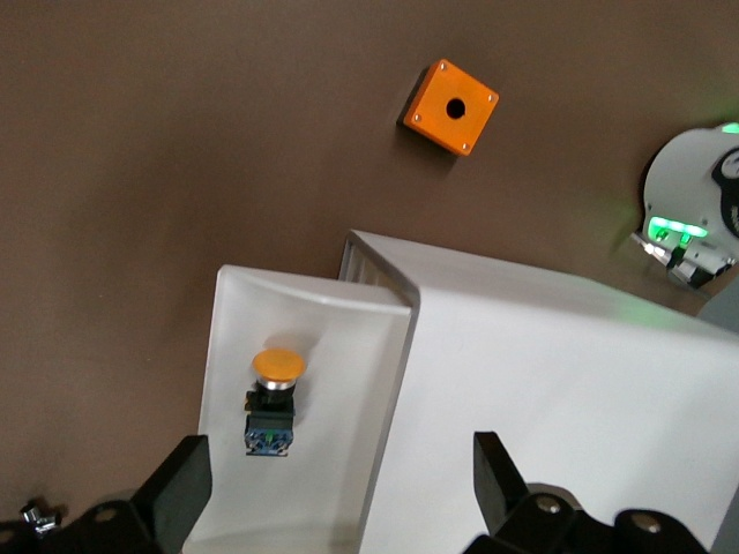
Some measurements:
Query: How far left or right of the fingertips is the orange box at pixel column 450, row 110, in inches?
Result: Right: 4.0 in
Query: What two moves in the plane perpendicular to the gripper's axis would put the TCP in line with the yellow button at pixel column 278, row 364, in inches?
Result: Left: 2.2 in; down: 0.9 in
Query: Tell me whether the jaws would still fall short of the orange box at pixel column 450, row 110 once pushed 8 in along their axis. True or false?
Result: True
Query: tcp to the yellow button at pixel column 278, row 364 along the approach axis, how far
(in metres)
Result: 0.164 m
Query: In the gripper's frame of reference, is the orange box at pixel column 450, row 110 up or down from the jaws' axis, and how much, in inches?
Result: Up: 8.1 in
